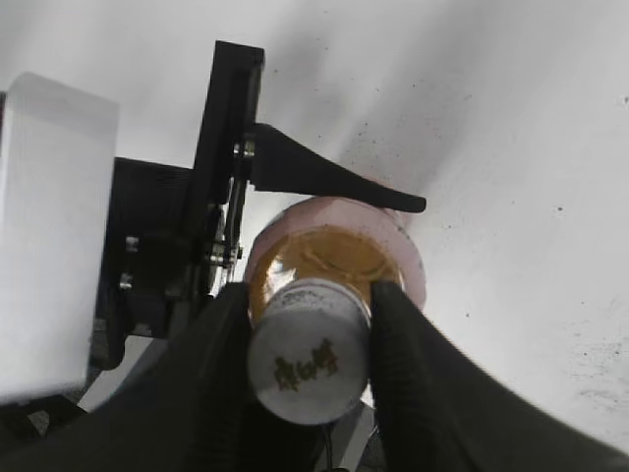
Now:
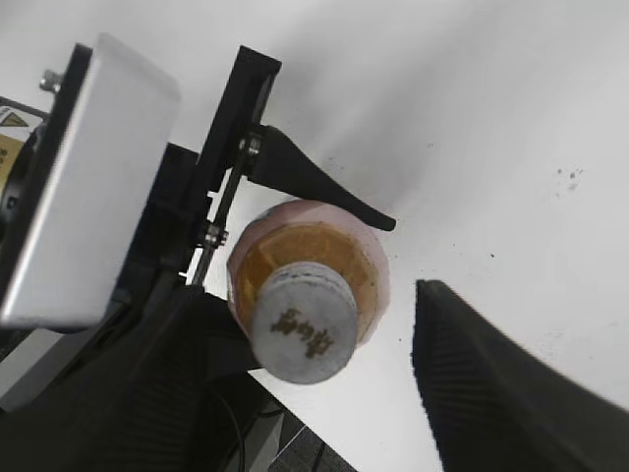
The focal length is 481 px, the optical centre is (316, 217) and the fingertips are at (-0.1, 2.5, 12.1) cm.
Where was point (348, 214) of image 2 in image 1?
[364, 207]
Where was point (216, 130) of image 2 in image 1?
[205, 139]
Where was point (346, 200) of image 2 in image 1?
[363, 189]
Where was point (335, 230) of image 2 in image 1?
[343, 232]
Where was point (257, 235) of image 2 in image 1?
[262, 250]
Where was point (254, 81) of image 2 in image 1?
[239, 76]
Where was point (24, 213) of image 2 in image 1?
out of view
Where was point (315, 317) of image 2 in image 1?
[311, 349]
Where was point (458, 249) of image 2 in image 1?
[520, 206]
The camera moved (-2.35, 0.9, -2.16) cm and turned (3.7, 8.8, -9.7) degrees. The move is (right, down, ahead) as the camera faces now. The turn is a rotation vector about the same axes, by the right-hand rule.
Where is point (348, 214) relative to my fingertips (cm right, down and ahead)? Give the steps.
In image 1: (364, 207)
Lens distortion: small
Without the rotation = (364, 207) rotated by (-3.7, -8.8, 9.7) degrees = (289, 240)
Shift in x = 289 - 348 = -59 px
Pixels from centre = 289 - 316 = -27 px
Depth = (focal length × move right - pixels from centre × move ahead) / shift = (481 × (-2.35) - (-27) × (-2.16)) / (-59) = (-1130.35 - 58.32) / (-59) = -1188.67 / (-59) = 20.1 cm
Right of the camera = (x - centre x) × depth / focal length = (348 - 316) × 20.1 / 481 = 1.3 cm
Down from the camera = (y - centre y) × depth / focal length = (214 - 217) × 20.1 / 481 = -0.1 cm
Offset = (right, down, depth) - fingertips = (1.3, -0.1, 20.1) - (-0.1, 2.5, 12.1) = (1.4, -2.6, 8.0) cm
Between the fingers? no
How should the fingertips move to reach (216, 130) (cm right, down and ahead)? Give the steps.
In image 1: (205, 139)
Lens distortion: small
Without the rotation = (205, 139) rotated by (-3.7, -8.8, 9.7) degrees = (139, 143)
Shift in x = 139 - 216 = -77 px
Pixels from centre = 139 - 316 = -177 px
Depth = (focal length × move right - pixels from centre × move ahead) / shift = (481 × (-2.35) - (-177) × (-2.16)) / (-77) = (-1130.35 - 382.32) / (-77) = -1512.67 / (-77) = 19.6 cm
Right of the camera = (x - centre x) × depth / focal length = (216 - 316) × 19.6 / 481 = -4.1 cm
Down from the camera = (y - centre y) × depth / focal length = (130 - 217) × 19.6 / 481 = -3.5 cm
Offset = (right, down, depth) - fingertips = (-4.1, -3.5, 19.6) - (-0.1, 2.5, 12.1) = (-4.0, -6.0, 7.5) cm
Between the fingers? no
